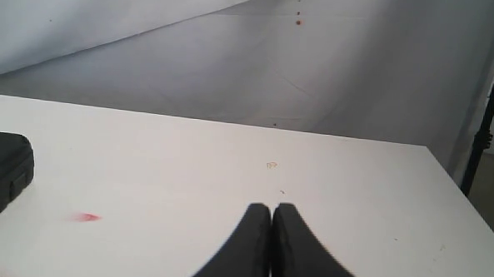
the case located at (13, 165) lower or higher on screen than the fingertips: Higher
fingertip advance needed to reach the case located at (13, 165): 0.31 m
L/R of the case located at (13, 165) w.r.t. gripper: Left
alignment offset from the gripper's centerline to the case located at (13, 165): Left: 0.27 m and down: 0.10 m
